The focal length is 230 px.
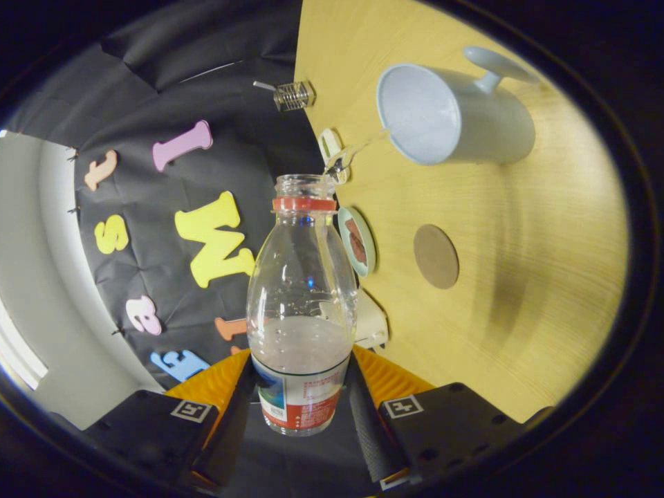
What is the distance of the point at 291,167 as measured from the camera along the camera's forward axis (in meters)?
0.723

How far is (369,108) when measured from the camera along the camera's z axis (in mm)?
328

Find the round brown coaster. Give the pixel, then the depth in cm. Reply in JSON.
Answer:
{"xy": [436, 256], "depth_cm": 32.1}

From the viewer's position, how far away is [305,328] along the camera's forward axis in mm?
93

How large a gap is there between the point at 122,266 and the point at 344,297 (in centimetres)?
121.3

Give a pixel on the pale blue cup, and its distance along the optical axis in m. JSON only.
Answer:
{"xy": [449, 114], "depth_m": 0.116}

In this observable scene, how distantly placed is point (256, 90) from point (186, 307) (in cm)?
109.5

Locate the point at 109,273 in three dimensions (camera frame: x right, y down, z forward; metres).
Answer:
(-1.151, 0.136, 0.750)

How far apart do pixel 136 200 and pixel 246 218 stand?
56.5cm

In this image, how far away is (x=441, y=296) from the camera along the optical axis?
0.334 metres

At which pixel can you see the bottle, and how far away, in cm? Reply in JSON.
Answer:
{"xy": [301, 304], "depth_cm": 9.3}

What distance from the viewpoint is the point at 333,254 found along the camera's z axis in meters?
0.101

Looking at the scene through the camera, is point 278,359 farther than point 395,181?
No

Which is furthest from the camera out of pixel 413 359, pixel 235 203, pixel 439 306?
pixel 235 203

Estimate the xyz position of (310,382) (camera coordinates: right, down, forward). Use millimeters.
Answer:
(-8, 76, 94)

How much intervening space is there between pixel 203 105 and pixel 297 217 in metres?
0.985

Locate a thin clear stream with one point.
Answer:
[363,142]

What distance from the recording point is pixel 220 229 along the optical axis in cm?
75.0

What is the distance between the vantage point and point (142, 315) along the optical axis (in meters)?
0.805

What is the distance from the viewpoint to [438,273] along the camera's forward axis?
0.327m

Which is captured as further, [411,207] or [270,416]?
[411,207]
